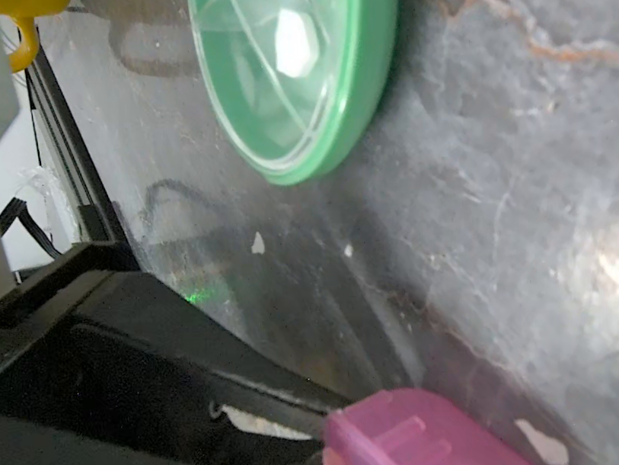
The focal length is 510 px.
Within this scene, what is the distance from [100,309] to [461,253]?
0.090 meters

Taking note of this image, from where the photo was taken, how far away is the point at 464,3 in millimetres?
83

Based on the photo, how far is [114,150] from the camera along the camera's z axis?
33.8 cm

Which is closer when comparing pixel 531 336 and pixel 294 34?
pixel 531 336

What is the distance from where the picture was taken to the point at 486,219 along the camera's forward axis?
0.283ft

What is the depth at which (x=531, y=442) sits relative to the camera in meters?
0.086

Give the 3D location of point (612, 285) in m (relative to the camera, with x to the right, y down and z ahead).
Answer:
(0.044, 0.007, 0.066)

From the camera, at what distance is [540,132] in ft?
0.240

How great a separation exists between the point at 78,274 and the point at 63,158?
0.356 meters

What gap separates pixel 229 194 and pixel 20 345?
0.261ft

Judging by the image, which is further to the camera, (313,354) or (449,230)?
(313,354)

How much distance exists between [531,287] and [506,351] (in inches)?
0.56

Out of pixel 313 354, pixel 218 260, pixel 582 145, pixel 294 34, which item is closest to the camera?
pixel 582 145

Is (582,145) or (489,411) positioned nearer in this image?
(582,145)

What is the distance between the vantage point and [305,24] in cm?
11.2

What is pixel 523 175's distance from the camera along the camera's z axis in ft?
0.255

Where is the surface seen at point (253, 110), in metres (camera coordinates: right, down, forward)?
(-0.011, -0.026, 0.129)

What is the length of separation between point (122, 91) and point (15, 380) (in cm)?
19.2

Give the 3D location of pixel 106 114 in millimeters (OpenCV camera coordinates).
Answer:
(-108, -62, 338)

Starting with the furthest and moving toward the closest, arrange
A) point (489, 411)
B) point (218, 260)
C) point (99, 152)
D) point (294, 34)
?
1. point (99, 152)
2. point (218, 260)
3. point (294, 34)
4. point (489, 411)

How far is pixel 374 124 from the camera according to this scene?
0.111 metres

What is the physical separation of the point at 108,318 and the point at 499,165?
0.100m

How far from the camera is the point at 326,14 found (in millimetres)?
105
